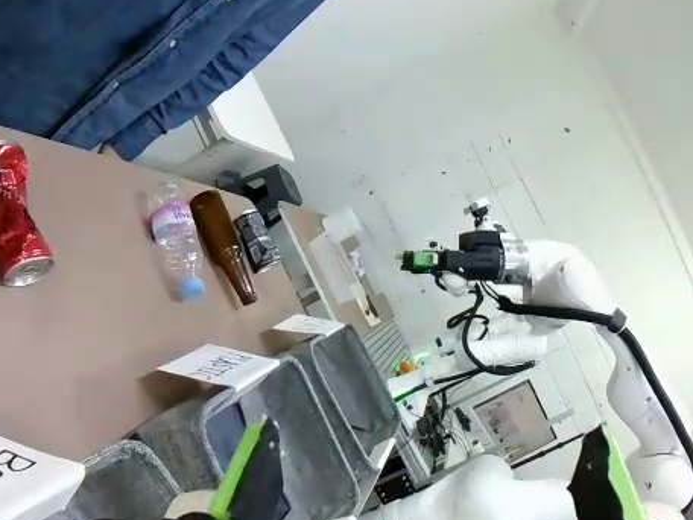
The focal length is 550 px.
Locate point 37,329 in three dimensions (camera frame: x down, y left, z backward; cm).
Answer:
(5.5, 28.5, -44.8)

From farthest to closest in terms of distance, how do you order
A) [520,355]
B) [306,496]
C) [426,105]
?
[426,105] → [520,355] → [306,496]

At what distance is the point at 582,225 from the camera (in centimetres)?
336.8

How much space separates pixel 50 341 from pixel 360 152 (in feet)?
11.055

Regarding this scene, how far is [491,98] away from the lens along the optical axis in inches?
139.21

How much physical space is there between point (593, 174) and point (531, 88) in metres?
0.716

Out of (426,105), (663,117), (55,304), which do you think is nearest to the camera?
(55,304)

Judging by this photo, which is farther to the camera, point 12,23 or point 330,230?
point 330,230

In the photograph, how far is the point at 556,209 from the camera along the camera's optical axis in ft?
11.196

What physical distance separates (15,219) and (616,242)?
3.540 m

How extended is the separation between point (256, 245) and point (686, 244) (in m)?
3.182

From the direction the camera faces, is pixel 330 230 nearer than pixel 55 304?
No

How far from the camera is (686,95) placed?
94.80 inches

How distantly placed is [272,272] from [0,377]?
0.762m

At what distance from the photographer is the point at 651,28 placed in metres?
2.449

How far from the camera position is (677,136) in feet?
8.864

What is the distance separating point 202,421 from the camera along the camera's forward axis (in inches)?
17.71

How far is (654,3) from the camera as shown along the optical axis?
229.7 centimetres

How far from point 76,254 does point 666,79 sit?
9.851 feet

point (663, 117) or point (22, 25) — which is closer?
point (22, 25)

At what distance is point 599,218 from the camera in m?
3.344

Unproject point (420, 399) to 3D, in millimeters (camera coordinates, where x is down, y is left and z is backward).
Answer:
(553, -291, -2121)

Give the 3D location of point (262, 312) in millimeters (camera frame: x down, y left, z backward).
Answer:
(90, 150, -960)
